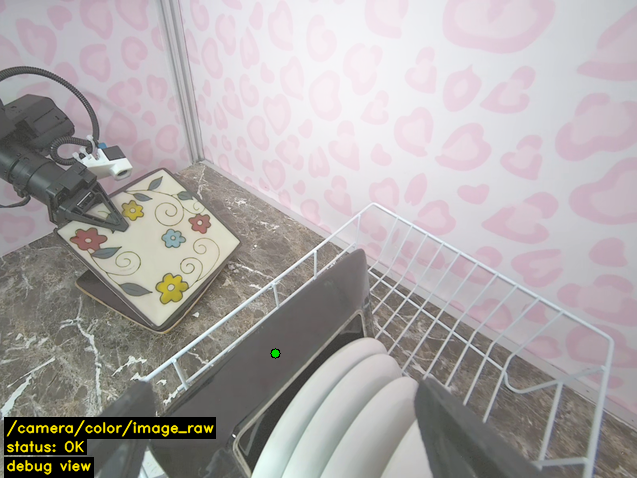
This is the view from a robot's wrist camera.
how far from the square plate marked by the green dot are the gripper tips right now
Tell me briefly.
3.9 in.
